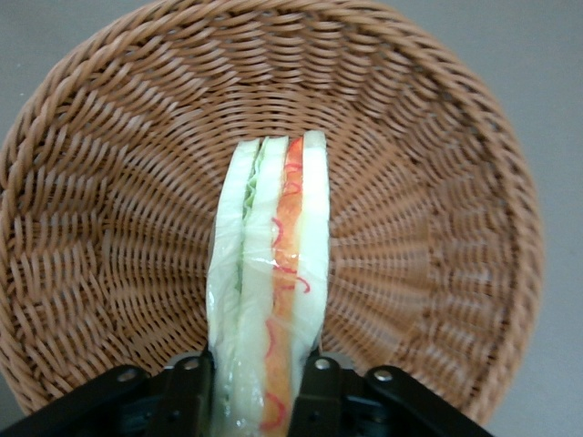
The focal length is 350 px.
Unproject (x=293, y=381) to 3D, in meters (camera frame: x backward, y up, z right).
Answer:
(-0.117, -0.053, 0.000)

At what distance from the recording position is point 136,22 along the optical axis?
17.0 cm

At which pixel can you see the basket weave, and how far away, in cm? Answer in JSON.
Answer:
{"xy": [428, 209], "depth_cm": 22.8}

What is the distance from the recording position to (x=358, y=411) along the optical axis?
0.345 ft

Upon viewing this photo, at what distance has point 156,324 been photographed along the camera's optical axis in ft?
0.738

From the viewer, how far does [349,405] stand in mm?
105

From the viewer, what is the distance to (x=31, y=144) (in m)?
0.175

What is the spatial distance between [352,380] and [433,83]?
0.500ft

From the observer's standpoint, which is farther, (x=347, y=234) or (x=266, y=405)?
(x=347, y=234)

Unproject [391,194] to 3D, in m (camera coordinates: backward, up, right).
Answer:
(-0.224, 0.018, 0.062)

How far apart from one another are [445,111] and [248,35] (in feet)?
0.374

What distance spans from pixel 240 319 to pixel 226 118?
13.5 cm

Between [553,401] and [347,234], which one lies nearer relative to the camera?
[347,234]

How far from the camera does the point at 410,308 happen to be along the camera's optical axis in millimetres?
233

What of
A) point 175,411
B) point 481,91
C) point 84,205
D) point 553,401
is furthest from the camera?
point 553,401

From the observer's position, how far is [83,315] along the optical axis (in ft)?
0.689

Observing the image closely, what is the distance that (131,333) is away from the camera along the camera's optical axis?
0.733 feet

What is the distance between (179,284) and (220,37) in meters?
0.146
